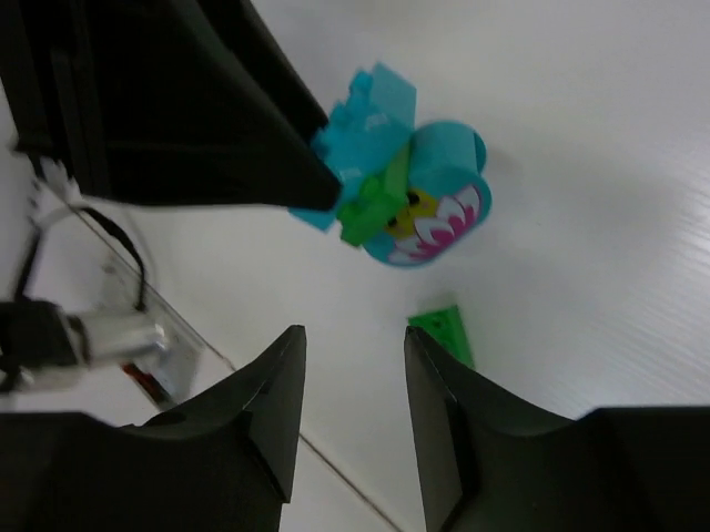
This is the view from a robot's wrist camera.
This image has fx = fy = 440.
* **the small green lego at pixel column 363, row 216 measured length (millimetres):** 35
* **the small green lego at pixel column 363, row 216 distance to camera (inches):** 6.3
